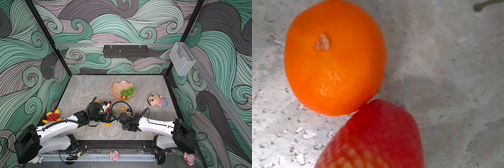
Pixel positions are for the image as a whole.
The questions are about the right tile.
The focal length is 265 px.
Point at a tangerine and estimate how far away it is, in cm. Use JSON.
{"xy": [333, 57], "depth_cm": 10.0}
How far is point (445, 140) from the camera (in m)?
0.13
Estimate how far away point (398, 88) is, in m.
0.13
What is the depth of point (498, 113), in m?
0.12
